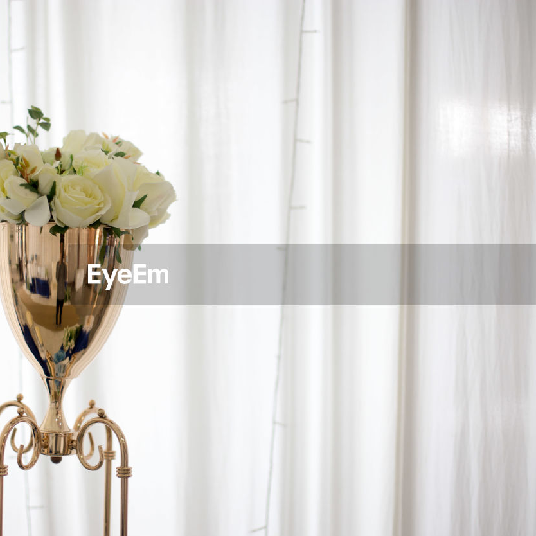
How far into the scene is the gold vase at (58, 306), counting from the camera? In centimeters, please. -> 97.9 centimeters or so.
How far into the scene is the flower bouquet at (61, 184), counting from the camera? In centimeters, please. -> 93.4 centimeters or so.
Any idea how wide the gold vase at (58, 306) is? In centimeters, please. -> Probably around 17.9 centimeters.
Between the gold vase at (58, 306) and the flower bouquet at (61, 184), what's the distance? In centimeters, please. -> About 18.2 centimeters, straight-line.
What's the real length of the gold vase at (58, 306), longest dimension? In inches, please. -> Looks like 13.7 inches.
